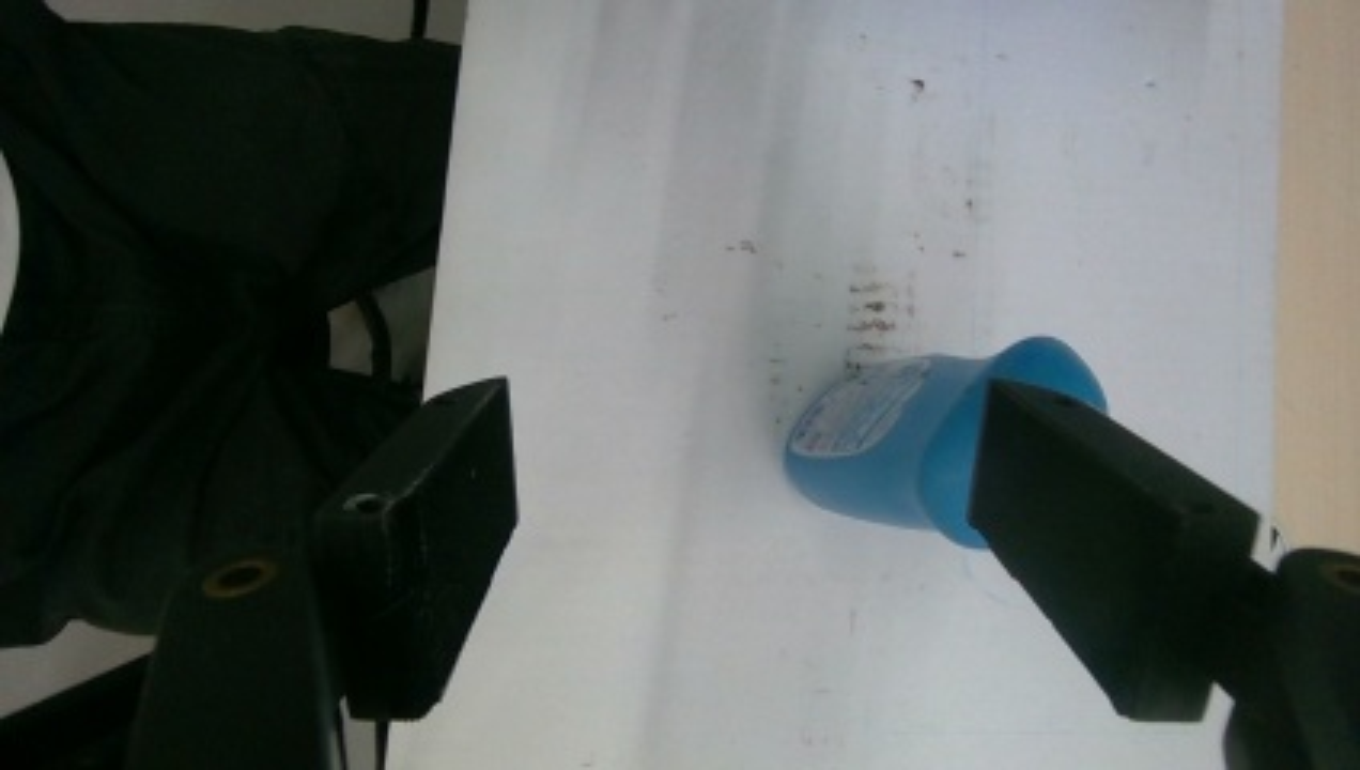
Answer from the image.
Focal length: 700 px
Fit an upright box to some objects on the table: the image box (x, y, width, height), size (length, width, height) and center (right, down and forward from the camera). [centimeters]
blue plastic bottle: [786, 337, 321, 212], [8.2, 4.5, 16.3], [9.1, 1.8, 30.6] cm

